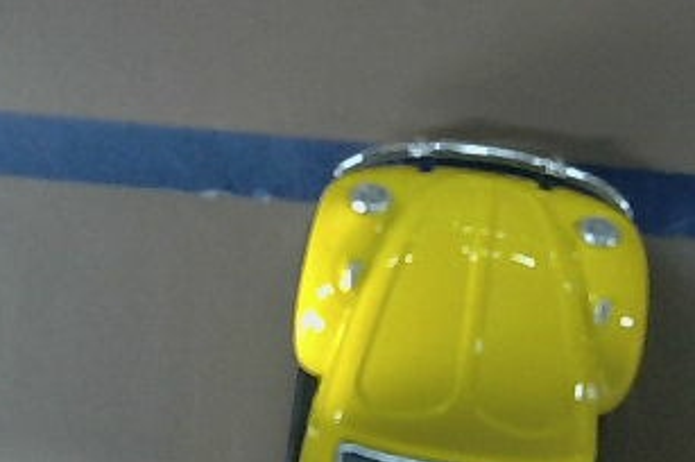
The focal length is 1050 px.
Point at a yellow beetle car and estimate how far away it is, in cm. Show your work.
Position in the image: (474, 275)
Opposite edges: (307, 416), (593, 451)
Size in the image = √((593 - 307)² + (451 - 416)²) = 288 px
True size ≈ 3.7 cm
Distance from the camera = focal length × true size / size in the image = 1050 × 3.7 / 288 = 13.5 cm
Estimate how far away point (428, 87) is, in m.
0.160
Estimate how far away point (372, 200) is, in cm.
14.4
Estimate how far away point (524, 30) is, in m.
0.159
